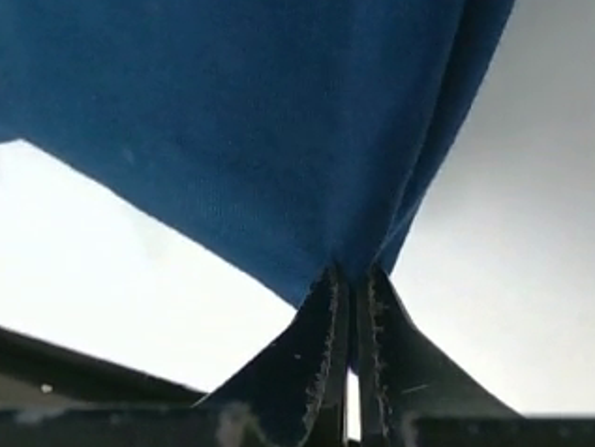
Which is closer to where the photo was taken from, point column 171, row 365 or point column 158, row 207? point column 158, row 207
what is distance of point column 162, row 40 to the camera about 19.3 centimeters
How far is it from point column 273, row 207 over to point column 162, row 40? about 5.2 centimeters
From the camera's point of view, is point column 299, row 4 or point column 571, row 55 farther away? point column 299, row 4
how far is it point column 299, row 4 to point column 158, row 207 about 7.9 centimeters
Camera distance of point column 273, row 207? about 19.1 centimeters
